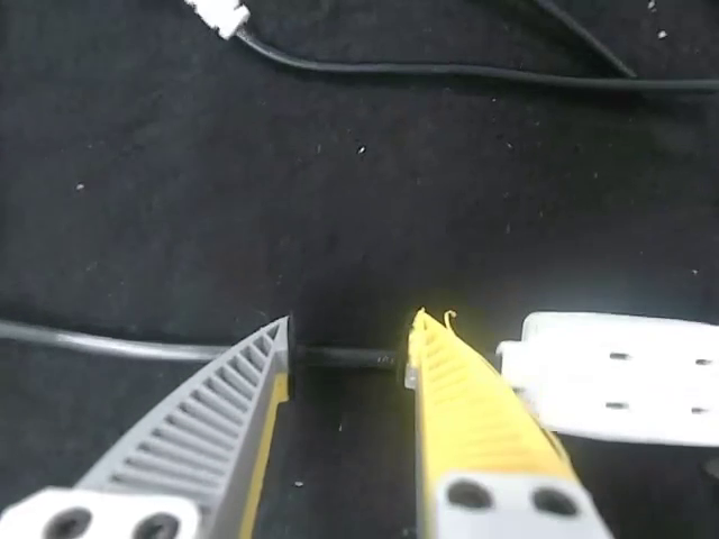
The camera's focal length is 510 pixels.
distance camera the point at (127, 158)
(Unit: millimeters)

137 millimeters.

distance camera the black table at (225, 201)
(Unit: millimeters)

138 millimeters.

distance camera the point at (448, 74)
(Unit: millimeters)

142 millimeters.

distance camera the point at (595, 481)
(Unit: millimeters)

143 millimeters.

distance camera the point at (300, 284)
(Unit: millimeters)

139 millimeters.

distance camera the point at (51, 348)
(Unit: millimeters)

135 millimeters.

